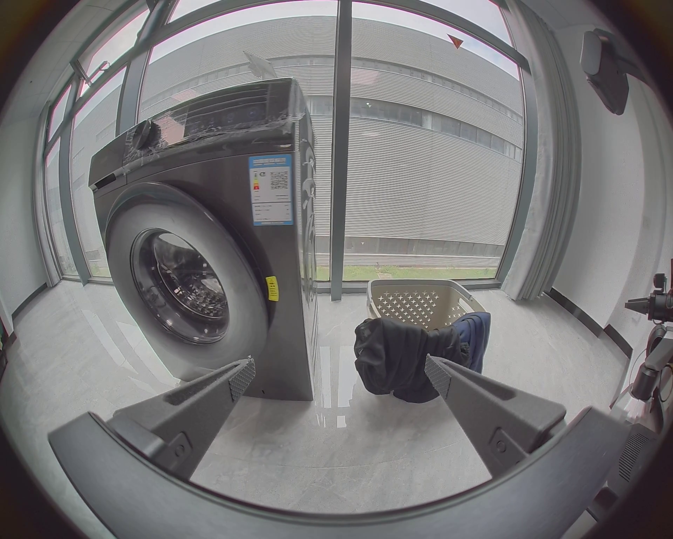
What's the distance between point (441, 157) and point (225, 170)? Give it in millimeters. 1189 millimeters
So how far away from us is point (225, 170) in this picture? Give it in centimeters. 23.7 centimeters
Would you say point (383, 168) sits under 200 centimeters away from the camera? Yes
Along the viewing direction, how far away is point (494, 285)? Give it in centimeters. 126.7 centimeters
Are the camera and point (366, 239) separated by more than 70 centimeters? Yes
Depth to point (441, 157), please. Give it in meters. 0.919 meters
